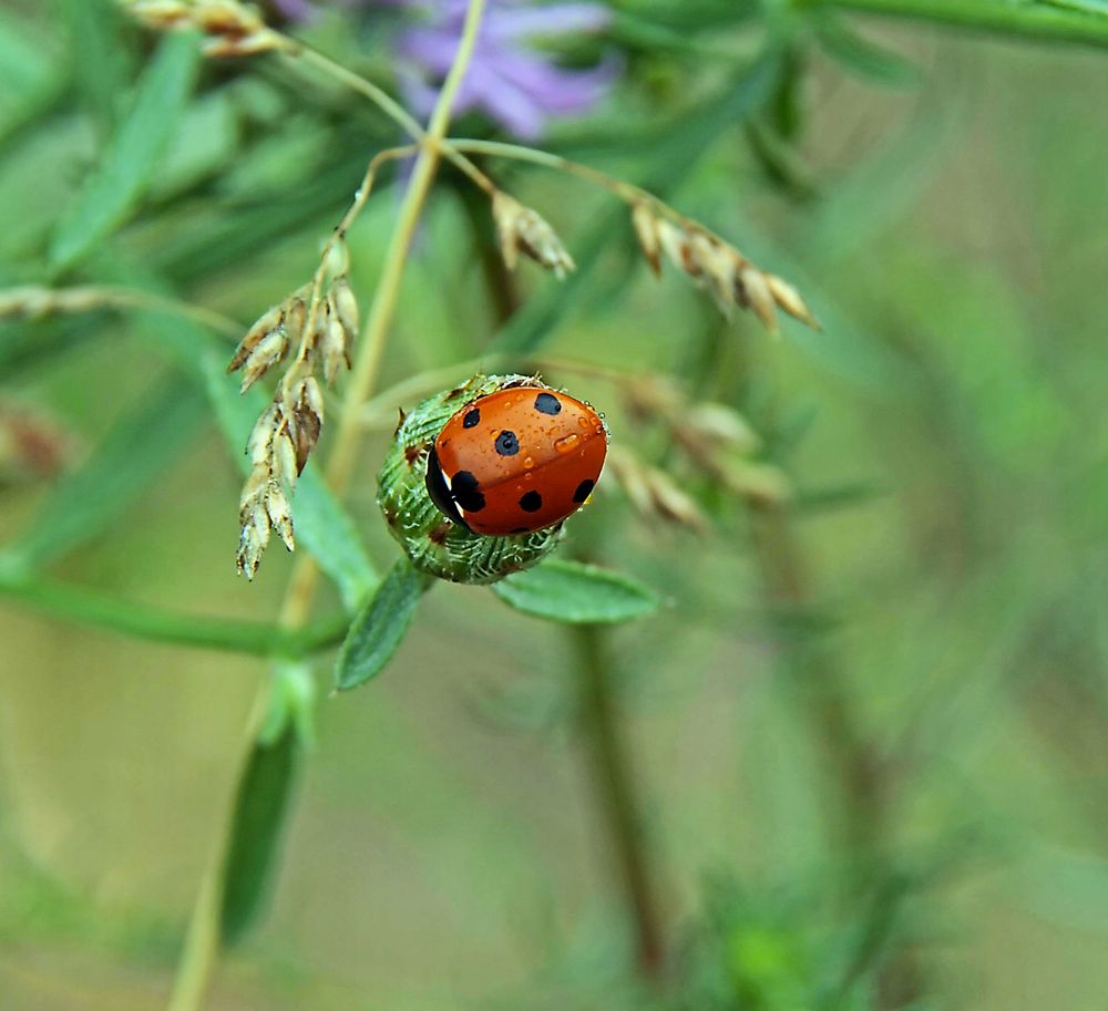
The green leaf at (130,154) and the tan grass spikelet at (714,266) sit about 1.1 inches from each other.
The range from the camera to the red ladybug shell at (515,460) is 3.0 inches.
